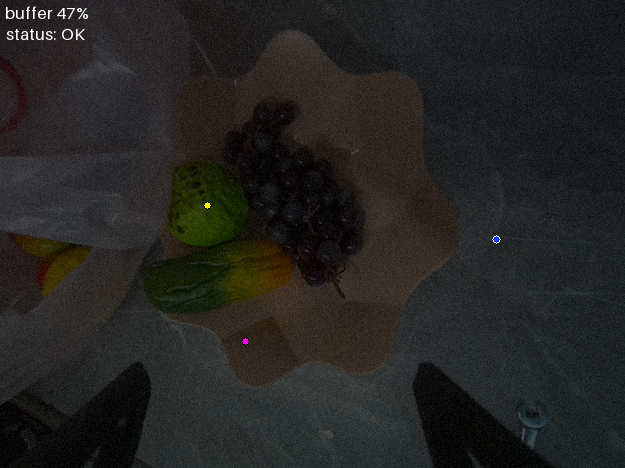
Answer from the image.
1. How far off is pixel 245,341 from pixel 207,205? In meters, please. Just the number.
0.114
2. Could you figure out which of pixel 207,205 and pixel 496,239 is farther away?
pixel 496,239
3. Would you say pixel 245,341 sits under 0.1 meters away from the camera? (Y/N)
N
